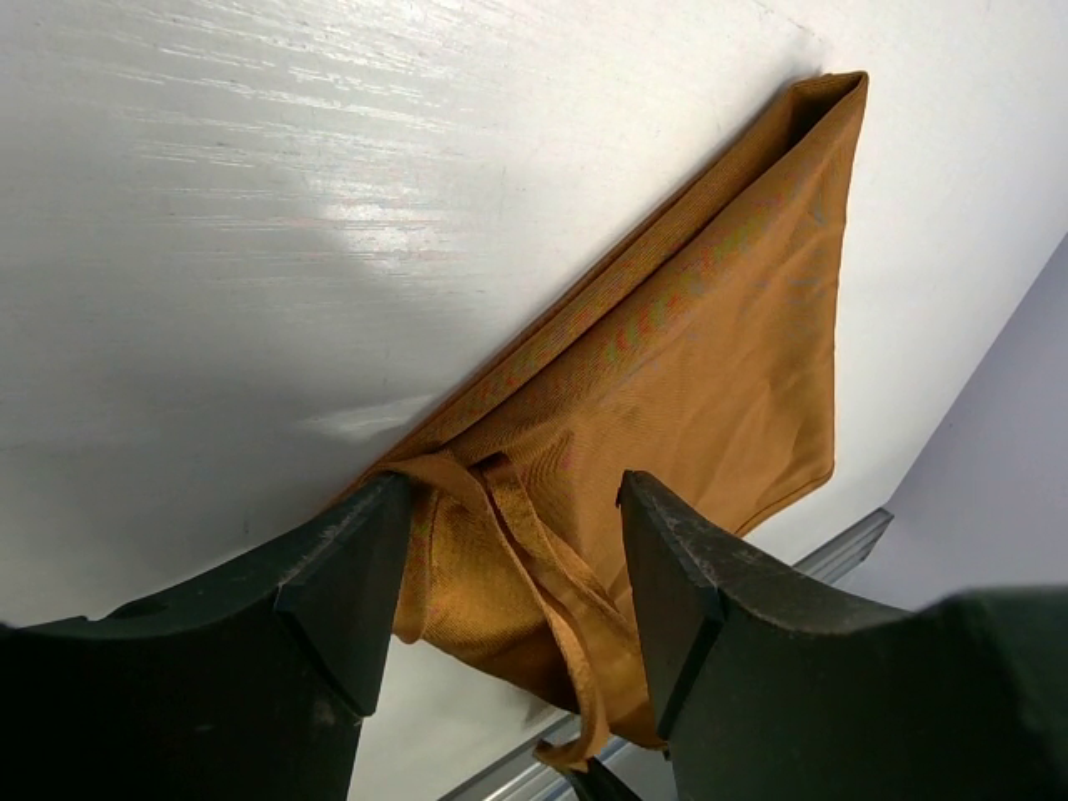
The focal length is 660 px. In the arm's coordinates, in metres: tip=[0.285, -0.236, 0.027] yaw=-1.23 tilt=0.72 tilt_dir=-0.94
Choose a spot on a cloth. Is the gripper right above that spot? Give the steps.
Cloth: pixel (680, 366)
Where the gripper would land: (472, 444)
Error right in the image: about 0.079 m
Error up in the image: about -0.014 m (measured parallel to the ground, though from here the point appears above the landing spot)
Image right, in the arm's axes = (cos(yaw), sin(yaw)) = (cos(-1.23), sin(-1.23)) = (0.334, -0.942)
Image up, in the arm's axes = (-sin(yaw), cos(yaw)) = (0.942, 0.334)
Move = error right * image right + error up * image up = 0.079 * (0.334, -0.942) + (-0.014) * (0.942, 0.334) = (0.013, -0.079) m
New position = tip + move = (0.285, -0.236) + (0.013, -0.079) = (0.298, -0.315) m
Distance to move = sqrt(0.013^2 + (-0.079)^2) = 0.080 m
Lined up (within 0.02 m)? 0.080 >= 0.02, so no
